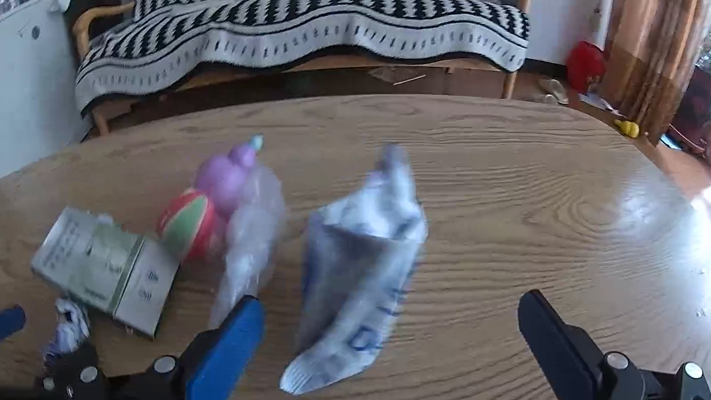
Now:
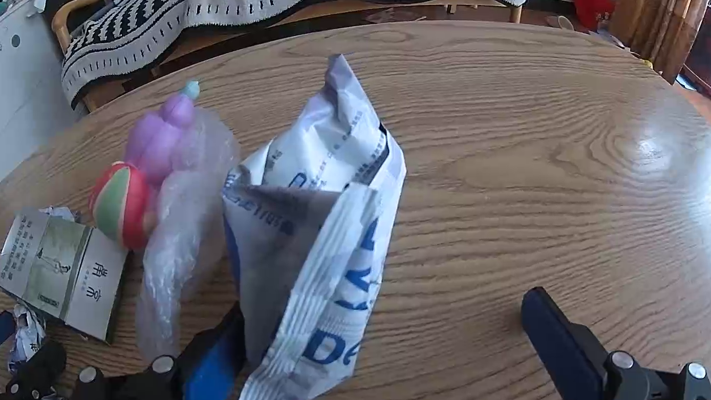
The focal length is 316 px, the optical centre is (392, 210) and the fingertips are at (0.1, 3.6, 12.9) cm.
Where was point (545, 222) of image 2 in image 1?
[518, 269]
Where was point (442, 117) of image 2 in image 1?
[438, 185]
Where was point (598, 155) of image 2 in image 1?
[565, 220]
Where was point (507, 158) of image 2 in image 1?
[489, 219]
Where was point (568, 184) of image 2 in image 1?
[539, 242]
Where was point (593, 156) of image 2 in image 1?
[560, 221]
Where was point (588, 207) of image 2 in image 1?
[555, 261]
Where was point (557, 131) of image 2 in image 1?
[532, 199]
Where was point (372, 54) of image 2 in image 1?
[382, 124]
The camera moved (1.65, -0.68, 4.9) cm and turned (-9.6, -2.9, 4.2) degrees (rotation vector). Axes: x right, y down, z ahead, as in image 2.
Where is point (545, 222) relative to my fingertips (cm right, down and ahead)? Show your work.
Match in image 1: (518, 269)
Lens distortion: too large to triangulate
Depth by eye ≈ 13.8 cm
Right of the camera ≈ 7.3 cm
Down from the camera ≈ 0.6 cm
From the fingertips = (right, down, depth) - fingertips = (7.3, 0.6, 13.8) - (0.1, 3.6, 12.9) = (7.2, -3.0, 0.9) cm
Between the fingers? no
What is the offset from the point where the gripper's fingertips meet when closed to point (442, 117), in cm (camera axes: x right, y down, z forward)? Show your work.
Match in image 1: (438, 185)
Lens distortion: too large to triangulate
Depth by eye ≈ 18.3 cm
Right of the camera ≈ 3.0 cm
Down from the camera ≈ -5.6 cm
From the fingertips = (right, down, depth) - fingertips = (3.0, -5.6, 18.3) - (0.1, 3.6, 12.9) = (2.9, -9.2, 5.4) cm
Between the fingers? no
